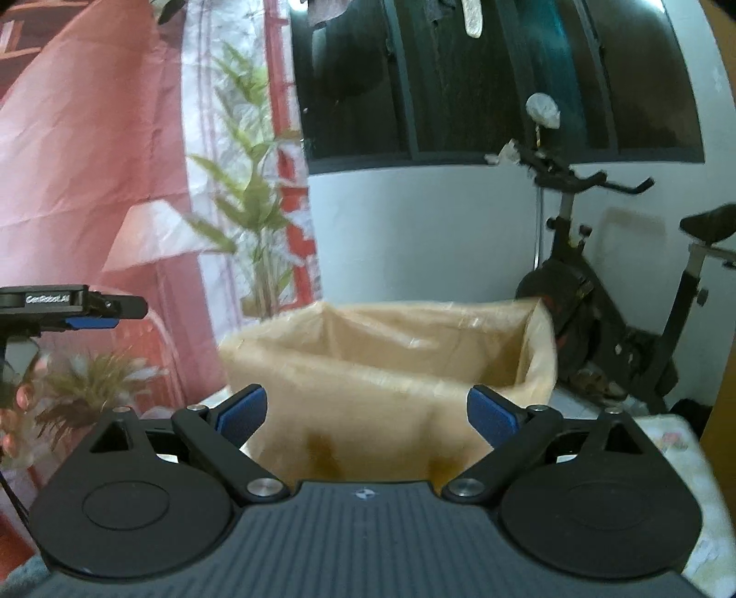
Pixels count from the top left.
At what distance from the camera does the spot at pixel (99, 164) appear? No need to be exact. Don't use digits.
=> Forty-five centimetres.
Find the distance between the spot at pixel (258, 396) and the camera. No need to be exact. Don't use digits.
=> Twelve centimetres.
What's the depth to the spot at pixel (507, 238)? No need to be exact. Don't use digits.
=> One hundred fifty centimetres.
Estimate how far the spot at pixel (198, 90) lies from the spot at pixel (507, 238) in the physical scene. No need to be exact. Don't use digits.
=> One hundred forty centimetres.
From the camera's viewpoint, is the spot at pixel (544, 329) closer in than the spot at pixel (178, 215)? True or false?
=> True.
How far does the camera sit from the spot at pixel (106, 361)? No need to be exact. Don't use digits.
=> Fifty centimetres.
